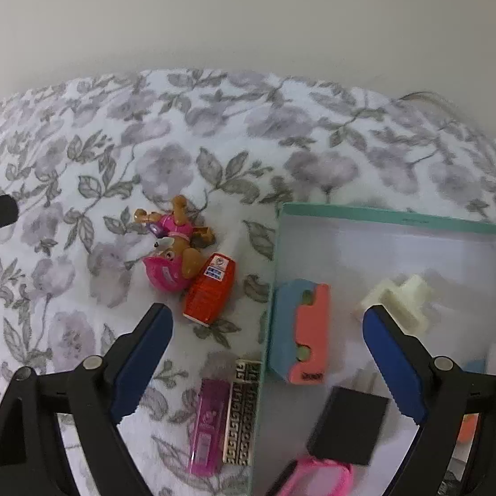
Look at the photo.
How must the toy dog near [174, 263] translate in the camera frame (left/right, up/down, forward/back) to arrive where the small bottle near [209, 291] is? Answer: 0.024 meters right; 0.020 meters down; 0.004 meters forward
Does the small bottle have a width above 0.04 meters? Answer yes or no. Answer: No
